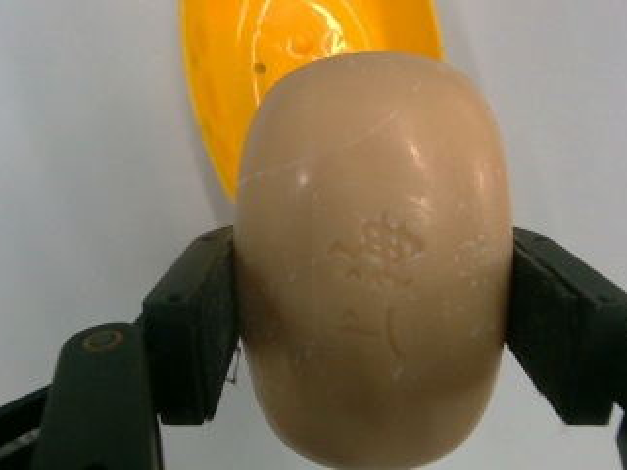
- soap bar pixel: 375,265
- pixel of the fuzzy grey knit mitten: Not in view.
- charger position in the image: No charger in this image.
